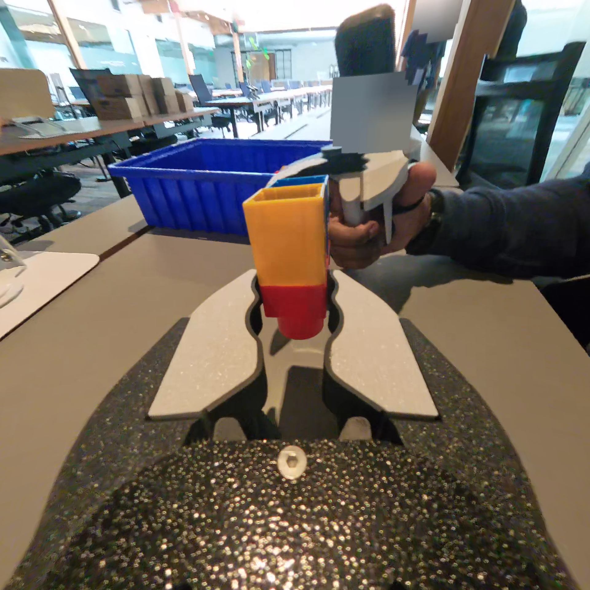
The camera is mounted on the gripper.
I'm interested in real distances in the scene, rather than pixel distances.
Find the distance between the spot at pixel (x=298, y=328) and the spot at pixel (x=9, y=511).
211 millimeters
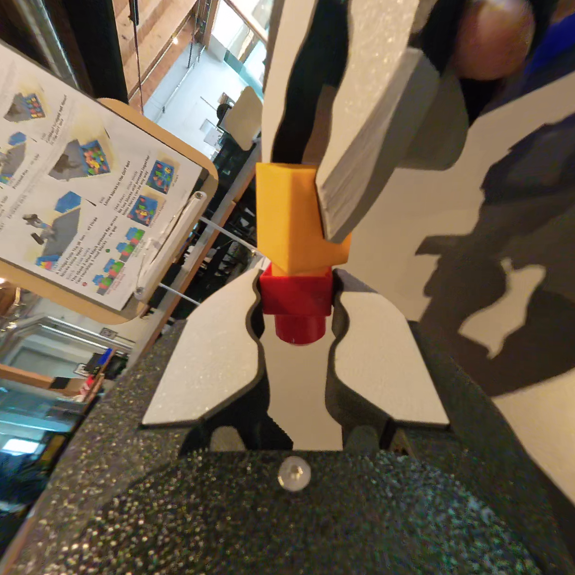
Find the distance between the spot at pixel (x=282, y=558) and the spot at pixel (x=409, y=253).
221 millimeters
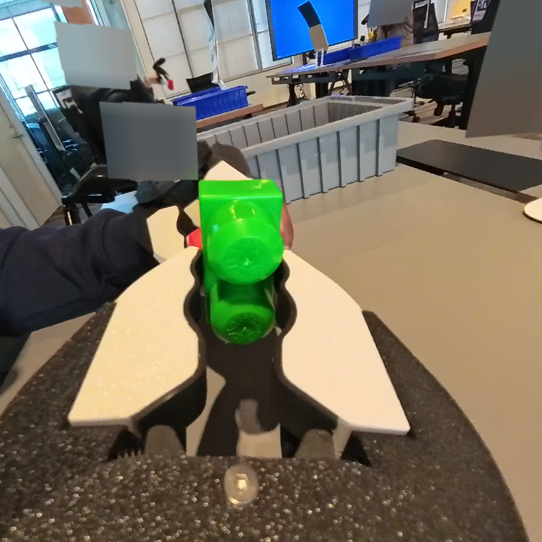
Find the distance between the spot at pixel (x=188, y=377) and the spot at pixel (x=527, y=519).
180 millimeters
